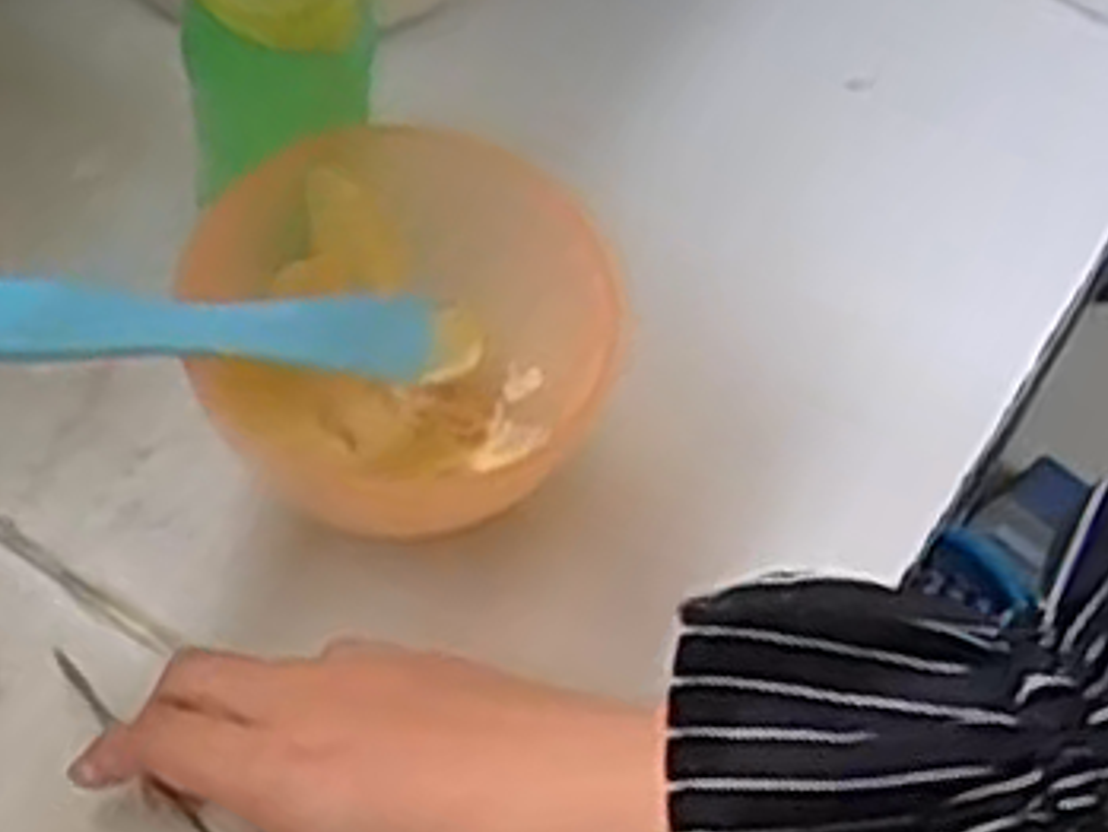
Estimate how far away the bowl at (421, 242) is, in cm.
54.1
